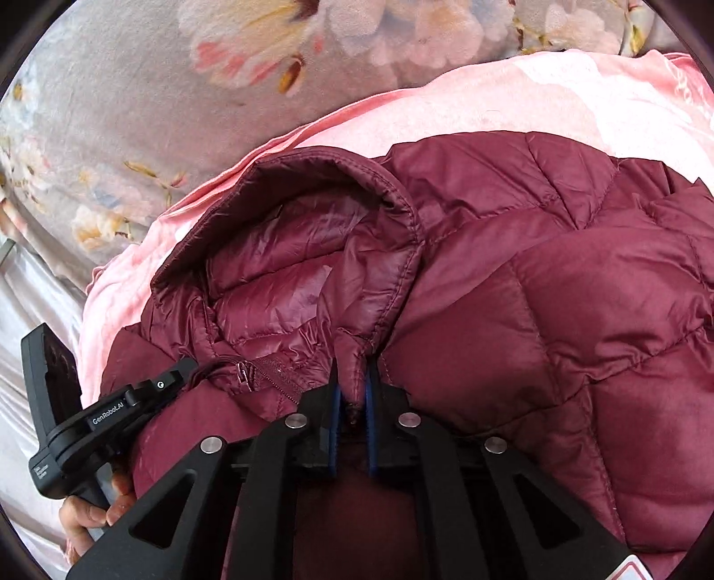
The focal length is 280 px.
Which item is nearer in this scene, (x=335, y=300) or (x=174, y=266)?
(x=335, y=300)

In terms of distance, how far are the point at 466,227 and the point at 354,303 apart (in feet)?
0.191

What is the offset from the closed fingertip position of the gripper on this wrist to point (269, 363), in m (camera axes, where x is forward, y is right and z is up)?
(0.019, -0.052, 0.000)

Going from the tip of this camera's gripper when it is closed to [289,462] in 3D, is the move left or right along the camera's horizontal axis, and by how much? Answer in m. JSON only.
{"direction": "left", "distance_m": 0.020}

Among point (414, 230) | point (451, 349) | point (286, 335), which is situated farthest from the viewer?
point (286, 335)

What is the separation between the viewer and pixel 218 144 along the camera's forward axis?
0.987ft

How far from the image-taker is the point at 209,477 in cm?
5.3

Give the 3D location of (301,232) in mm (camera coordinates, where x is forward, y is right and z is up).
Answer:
(171, -37, 42)

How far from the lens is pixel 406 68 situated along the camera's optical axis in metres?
0.236

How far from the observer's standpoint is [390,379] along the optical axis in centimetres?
10.3

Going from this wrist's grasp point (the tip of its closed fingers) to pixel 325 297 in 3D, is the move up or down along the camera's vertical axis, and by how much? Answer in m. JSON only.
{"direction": "up", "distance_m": 0.037}

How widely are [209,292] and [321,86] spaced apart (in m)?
0.255

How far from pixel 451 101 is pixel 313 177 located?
14.7 centimetres

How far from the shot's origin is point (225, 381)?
159mm

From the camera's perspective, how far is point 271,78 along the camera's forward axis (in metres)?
0.222

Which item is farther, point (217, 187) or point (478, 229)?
point (217, 187)

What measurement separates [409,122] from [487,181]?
0.369ft

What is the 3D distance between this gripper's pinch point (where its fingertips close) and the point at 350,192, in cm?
10.0

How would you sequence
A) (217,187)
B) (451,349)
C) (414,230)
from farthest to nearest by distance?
(217,187)
(414,230)
(451,349)

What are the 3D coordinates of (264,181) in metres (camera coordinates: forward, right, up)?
(0.150, -0.057, 0.071)

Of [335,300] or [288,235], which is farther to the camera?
[288,235]

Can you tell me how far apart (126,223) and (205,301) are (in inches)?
17.31

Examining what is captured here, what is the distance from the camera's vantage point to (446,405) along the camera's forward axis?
8.4cm

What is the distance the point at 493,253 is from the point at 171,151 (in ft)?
1.391

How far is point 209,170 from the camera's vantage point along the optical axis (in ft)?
1.129

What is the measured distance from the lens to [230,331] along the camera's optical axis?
184mm

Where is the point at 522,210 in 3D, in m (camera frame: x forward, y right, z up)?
(0.098, 0.069, 0.037)
